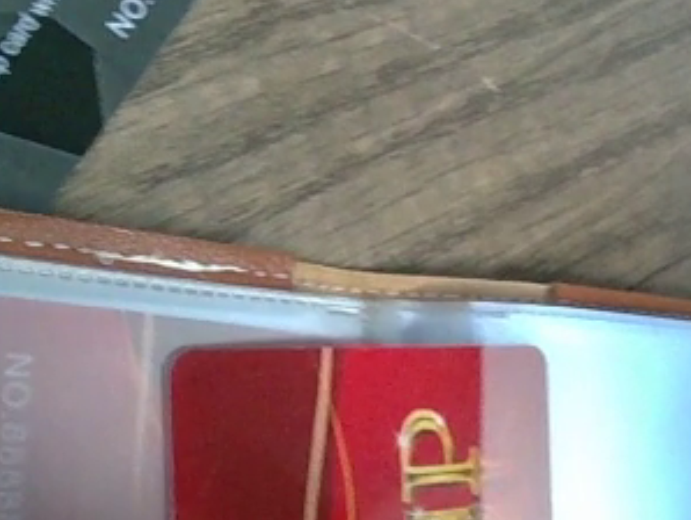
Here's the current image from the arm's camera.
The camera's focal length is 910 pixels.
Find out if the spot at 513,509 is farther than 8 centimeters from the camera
yes
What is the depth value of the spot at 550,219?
~14.8 centimeters
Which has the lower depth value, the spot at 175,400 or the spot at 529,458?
the spot at 175,400
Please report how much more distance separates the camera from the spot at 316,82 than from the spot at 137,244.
~2.3 centimeters
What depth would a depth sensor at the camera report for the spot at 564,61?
~15.4 centimeters
